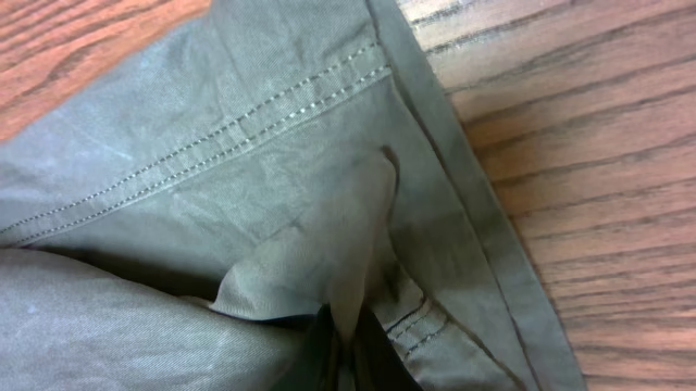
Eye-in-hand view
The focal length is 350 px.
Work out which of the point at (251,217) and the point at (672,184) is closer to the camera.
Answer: the point at (672,184)
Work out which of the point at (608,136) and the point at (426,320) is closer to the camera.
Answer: the point at (608,136)
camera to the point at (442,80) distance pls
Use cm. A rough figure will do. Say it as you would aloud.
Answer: ten centimetres
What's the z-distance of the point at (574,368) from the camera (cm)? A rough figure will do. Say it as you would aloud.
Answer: eleven centimetres
